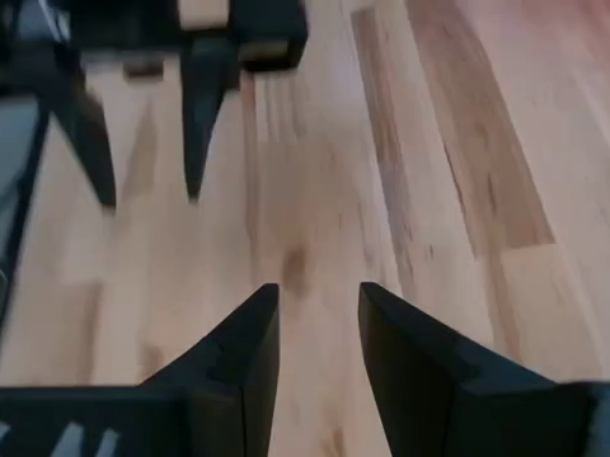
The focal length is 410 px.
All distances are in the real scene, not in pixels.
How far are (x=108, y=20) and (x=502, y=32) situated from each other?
0.854 ft

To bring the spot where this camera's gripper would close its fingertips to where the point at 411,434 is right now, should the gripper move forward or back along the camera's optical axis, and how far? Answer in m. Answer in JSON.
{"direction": "back", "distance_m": 0.035}

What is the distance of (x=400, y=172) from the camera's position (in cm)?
27.7

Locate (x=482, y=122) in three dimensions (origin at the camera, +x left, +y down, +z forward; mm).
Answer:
(-115, -69, 276)

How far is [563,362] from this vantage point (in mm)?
213

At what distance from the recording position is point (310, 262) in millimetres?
269

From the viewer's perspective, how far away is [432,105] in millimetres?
290

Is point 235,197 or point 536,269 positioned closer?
point 536,269

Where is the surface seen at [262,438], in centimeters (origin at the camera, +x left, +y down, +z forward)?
(0.8, 3.9, 7.5)

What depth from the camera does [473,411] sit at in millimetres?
55

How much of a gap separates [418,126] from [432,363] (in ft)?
0.807

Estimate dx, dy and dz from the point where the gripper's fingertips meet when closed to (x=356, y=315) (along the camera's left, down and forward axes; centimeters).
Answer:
(-2.7, 3.3, 13.9)

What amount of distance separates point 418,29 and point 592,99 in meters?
0.129

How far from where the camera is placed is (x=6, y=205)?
36.3 centimetres

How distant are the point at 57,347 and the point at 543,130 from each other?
1.196 feet

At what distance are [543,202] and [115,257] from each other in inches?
11.63

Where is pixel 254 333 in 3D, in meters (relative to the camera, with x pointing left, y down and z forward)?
(0.009, 0.019, 0.075)

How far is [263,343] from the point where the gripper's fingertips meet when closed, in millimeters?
39

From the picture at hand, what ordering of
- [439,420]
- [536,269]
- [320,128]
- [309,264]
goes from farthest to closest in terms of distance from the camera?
[320,128] → [309,264] → [536,269] → [439,420]

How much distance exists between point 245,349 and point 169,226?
26.0 cm

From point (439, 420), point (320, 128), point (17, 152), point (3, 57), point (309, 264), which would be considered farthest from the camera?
point (17, 152)

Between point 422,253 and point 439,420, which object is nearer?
point 439,420

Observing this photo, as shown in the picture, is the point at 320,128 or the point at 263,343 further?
the point at 320,128

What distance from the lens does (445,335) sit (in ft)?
0.247

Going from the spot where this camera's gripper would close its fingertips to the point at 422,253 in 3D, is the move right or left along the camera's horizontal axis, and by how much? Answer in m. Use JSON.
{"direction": "right", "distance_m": 0.067}

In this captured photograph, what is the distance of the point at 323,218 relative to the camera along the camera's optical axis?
0.279 m

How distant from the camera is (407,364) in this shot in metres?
0.075
